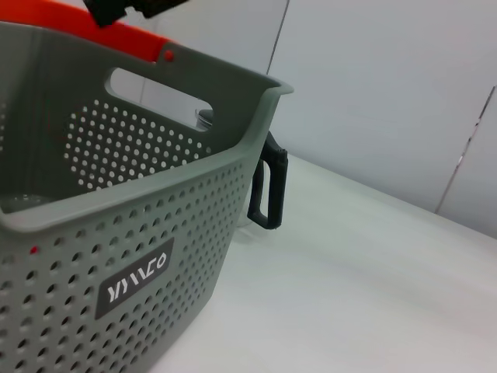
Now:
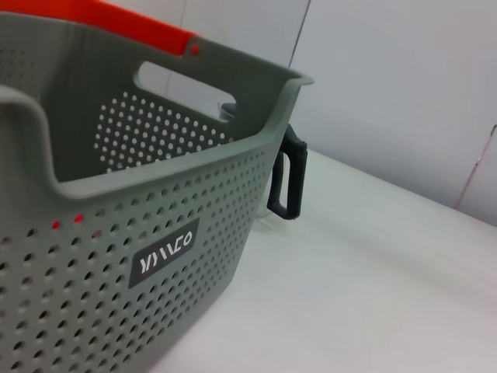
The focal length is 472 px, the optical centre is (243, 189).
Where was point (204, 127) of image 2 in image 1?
[180, 137]
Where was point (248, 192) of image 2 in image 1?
[226, 206]
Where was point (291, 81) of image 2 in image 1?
[270, 90]
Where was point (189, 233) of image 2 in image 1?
[163, 255]
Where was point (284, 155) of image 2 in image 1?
[264, 162]
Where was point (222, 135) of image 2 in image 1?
[199, 145]
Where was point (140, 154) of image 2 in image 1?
[114, 164]
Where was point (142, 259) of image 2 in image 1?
[110, 288]
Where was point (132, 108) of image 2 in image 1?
[104, 116]
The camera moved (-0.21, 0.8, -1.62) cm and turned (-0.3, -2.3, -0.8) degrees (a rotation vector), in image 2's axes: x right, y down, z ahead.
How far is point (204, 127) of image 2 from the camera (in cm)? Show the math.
Same point in image 1: (180, 137)
Lens distortion: small
Without the rotation = (180, 137) rotated by (0.3, 2.3, 0.8) degrees = (200, 134)
Disparity in y = 134 − 127 = 7 px, too small to triangulate
Depth ≈ 44.1 cm
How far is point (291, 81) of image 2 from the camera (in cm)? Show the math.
Same point in image 1: (270, 90)
Lens distortion: small
Without the rotation = (270, 90) rotated by (0.3, 2.3, 0.8) degrees = (291, 88)
Disparity in y = 88 − 81 = 7 px, too small to triangulate
Depth ≈ 32.7 cm
